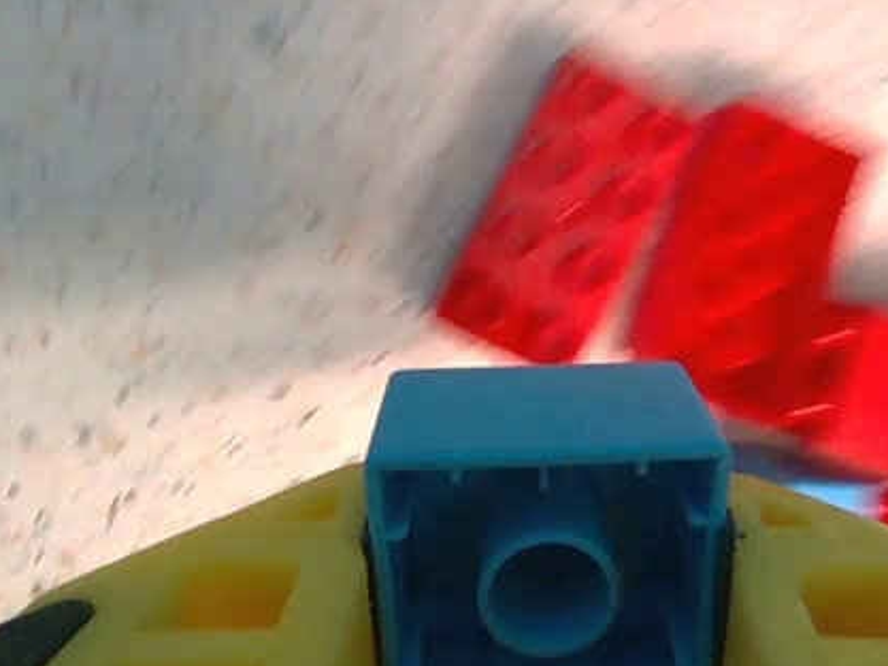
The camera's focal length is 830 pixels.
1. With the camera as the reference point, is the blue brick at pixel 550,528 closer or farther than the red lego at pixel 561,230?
Closer
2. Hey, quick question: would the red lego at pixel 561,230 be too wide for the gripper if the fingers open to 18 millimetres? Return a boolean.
True
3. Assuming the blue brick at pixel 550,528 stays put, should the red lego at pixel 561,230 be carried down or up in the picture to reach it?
Down
